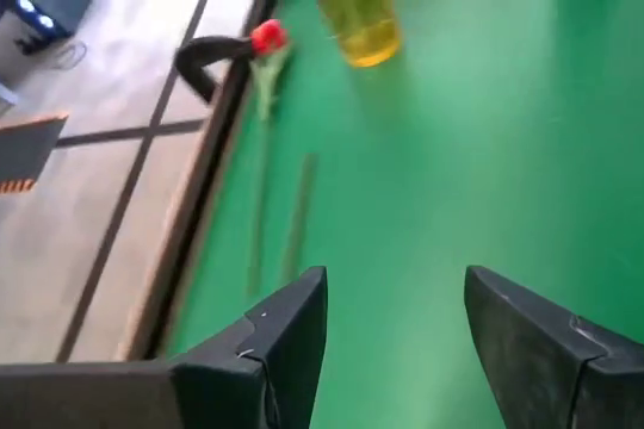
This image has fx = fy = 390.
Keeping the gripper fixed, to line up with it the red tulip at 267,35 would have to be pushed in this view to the right.
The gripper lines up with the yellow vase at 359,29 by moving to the left.
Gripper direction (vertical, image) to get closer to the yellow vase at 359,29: up.
